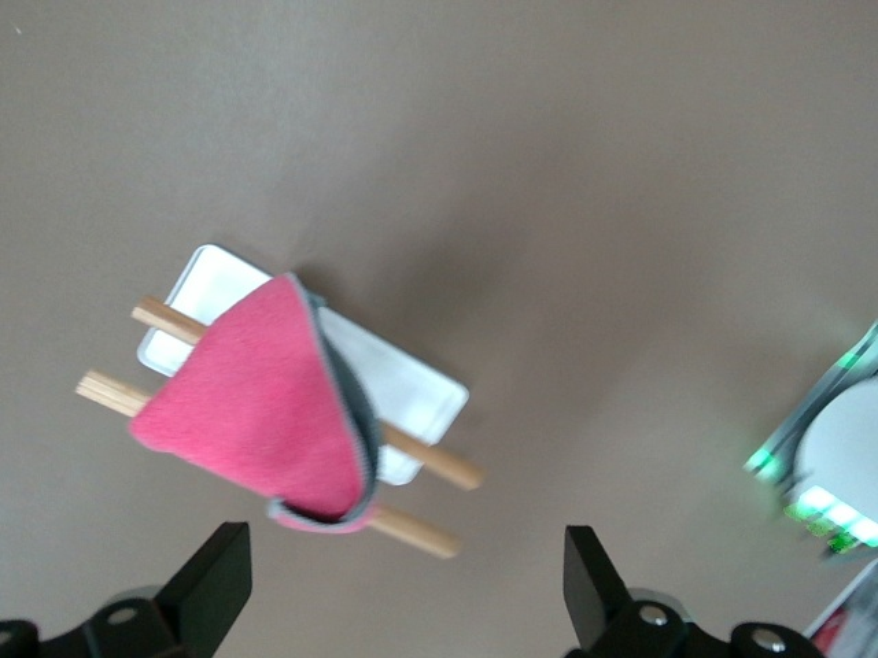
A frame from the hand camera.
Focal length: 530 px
### Is the cloth at (253, 399) further left than the gripper is? Reply YES or NO.
YES

### camera to the cloth at (253, 399) distance pls
(Unit: millimeters) Tell me briefly.
300 mm or so.

### Tell me whether the hand should shift up or down, as the wrist camera sees it, to point at the cloth at (253, 399). Tell me briefly.
Should be up.

